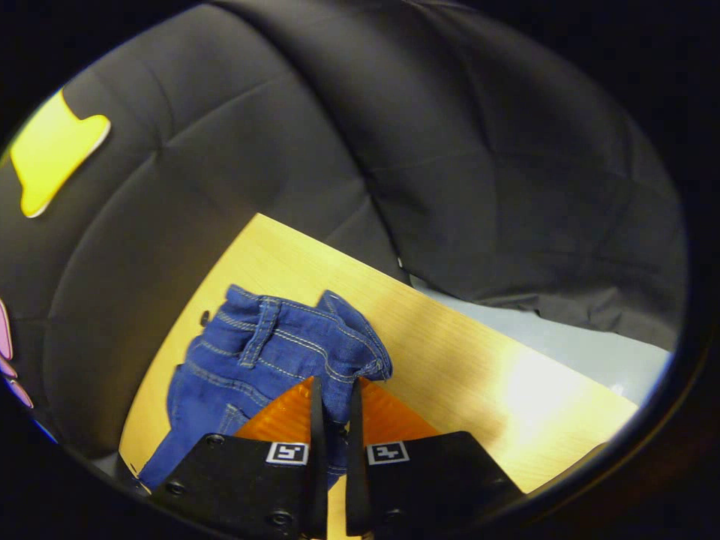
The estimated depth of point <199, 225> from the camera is 0.337 metres.
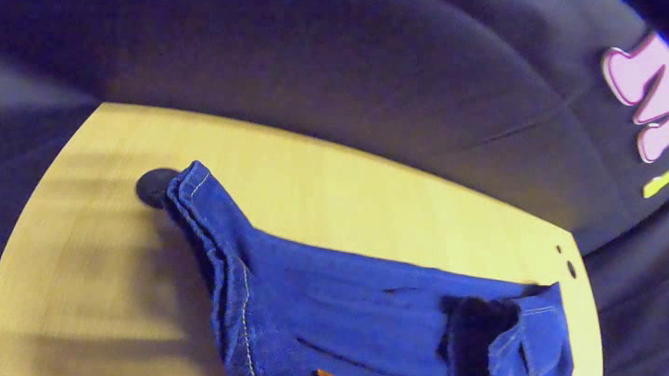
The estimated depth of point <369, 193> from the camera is 0.341 metres.
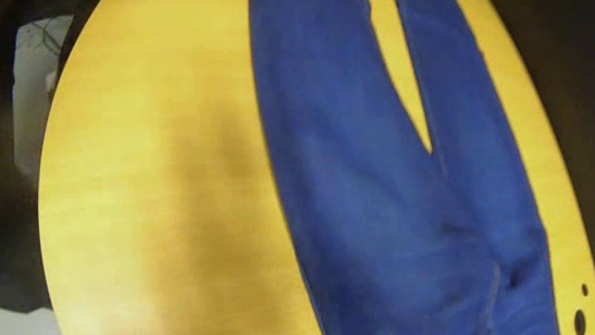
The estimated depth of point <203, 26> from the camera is 0.306 metres.
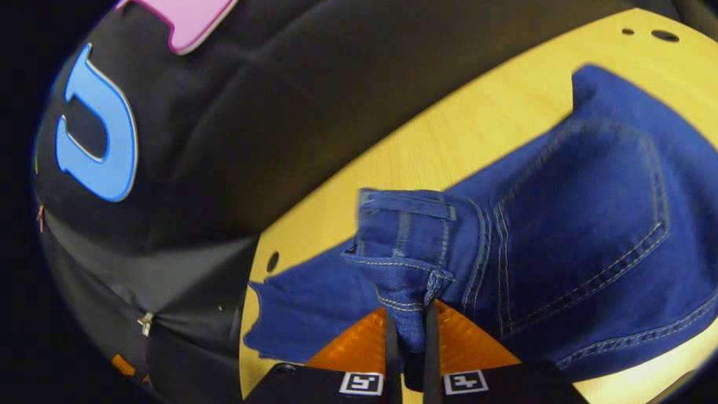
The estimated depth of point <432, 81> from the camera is 0.322 metres.
